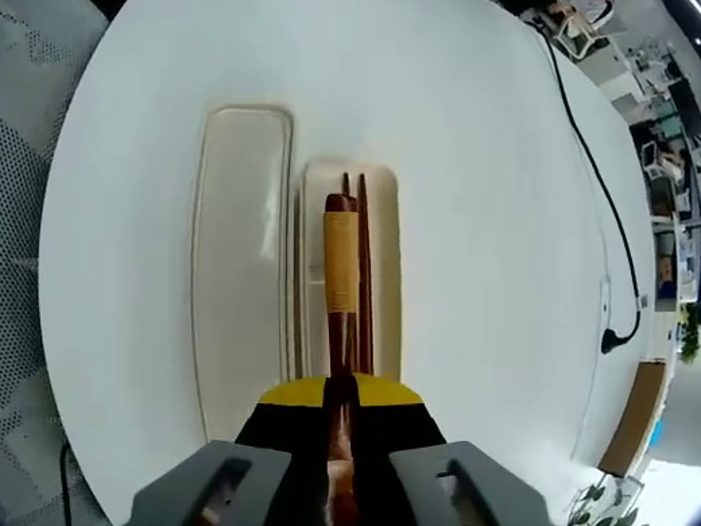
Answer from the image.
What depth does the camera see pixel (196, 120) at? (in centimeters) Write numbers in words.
Fourteen centimetres

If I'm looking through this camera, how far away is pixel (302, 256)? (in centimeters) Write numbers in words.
Fifteen centimetres

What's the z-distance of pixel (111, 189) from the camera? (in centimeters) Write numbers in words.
Twelve centimetres

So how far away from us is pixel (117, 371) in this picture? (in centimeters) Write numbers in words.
Eleven centimetres

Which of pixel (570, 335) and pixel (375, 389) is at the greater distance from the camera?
Pixel (570, 335)

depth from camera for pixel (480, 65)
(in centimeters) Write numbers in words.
Twenty-two centimetres

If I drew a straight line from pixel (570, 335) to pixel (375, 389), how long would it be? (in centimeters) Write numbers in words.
Twenty-eight centimetres

